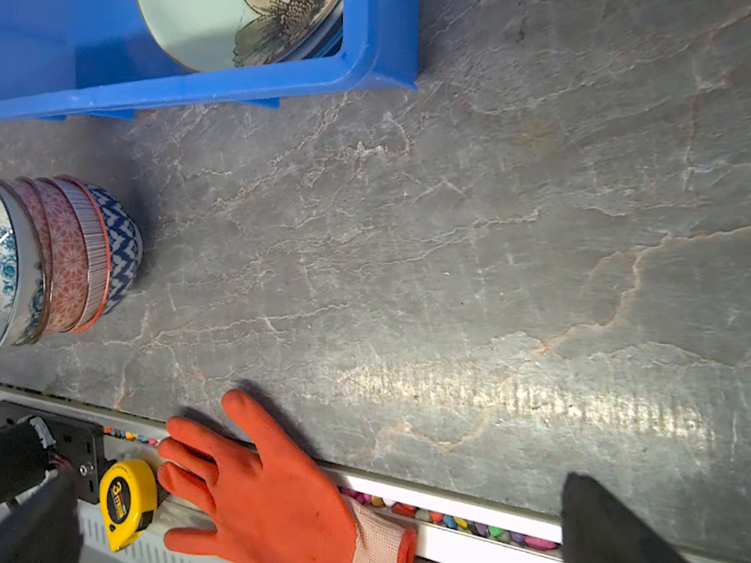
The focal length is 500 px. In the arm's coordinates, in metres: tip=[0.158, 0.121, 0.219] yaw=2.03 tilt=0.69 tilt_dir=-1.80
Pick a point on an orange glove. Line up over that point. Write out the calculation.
Orange glove: pixel (298, 534)
Where the gripper would land: (520, 299)
Error right in the picture ≈ -0.143 m
Error up in the picture ≈ -0.171 m
Picture right, in the arm's axes = (cos(yaw), sin(yaw)) = (cos(2.03), sin(2.03)) = (-0.443, 0.896)
Picture up, in the arm's axes = (-sin(yaw), cos(yaw)) = (-0.896, -0.443)
Move = error right × picture right + error up × picture up = -0.143 × (-0.443, 0.896) + (-0.171) × (-0.896, -0.443) = (0.217, -0.052) m
New position = tip + move = (0.158, 0.121) + (0.217, -0.052) = (0.375, 0.069) m
Distance to move = √(0.217² + (-0.052)²) = 0.223 m
Lined up before moving (within 0.02 m)? 0.223 ≥ 0.02, so no
